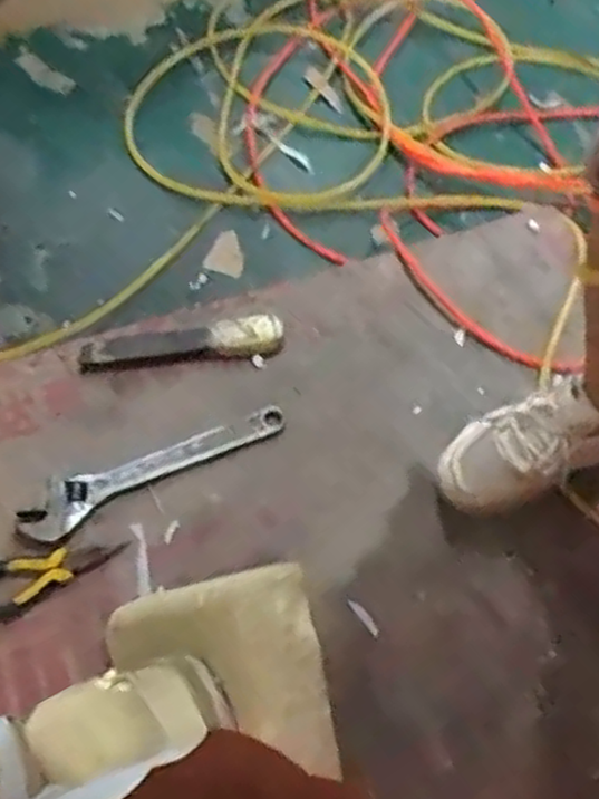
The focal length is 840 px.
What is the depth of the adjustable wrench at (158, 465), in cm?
83.8
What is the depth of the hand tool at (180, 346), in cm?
90.1
